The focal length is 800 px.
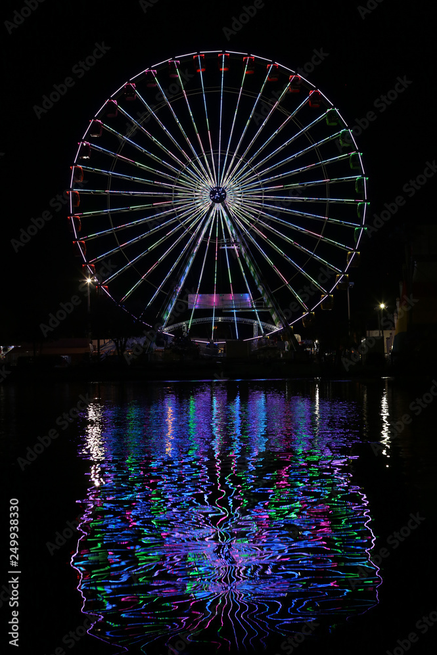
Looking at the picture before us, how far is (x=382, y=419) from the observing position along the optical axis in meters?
18.9

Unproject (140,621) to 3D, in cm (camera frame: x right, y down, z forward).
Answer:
(-55, 208, 564)

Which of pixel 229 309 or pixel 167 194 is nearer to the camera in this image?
pixel 167 194

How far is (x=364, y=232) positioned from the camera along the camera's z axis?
132 feet

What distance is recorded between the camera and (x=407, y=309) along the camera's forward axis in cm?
4878

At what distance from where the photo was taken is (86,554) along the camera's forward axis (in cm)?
722

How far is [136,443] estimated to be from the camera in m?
15.2

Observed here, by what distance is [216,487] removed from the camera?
10.5 metres

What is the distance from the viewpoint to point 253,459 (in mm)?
12851

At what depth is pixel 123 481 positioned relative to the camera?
1100 centimetres

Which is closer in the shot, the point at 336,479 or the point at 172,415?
the point at 336,479

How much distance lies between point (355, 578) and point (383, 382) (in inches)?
1178

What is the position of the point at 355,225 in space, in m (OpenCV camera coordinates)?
(6.83, -5.13, 39.94)

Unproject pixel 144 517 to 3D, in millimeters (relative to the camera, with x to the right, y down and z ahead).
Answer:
(-799, 2062, 8671)

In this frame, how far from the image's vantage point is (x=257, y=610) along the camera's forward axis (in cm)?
576

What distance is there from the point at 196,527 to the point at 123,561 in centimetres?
128

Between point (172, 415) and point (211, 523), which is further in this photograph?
point (172, 415)

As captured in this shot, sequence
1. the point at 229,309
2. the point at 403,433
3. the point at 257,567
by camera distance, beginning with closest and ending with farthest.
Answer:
the point at 257,567 < the point at 403,433 < the point at 229,309

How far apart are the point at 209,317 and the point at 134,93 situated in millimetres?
26453

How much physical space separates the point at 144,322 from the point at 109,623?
41.2 m

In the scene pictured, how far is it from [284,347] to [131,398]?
3735cm

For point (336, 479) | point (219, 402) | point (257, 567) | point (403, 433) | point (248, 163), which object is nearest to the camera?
point (257, 567)

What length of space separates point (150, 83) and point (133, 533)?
120ft
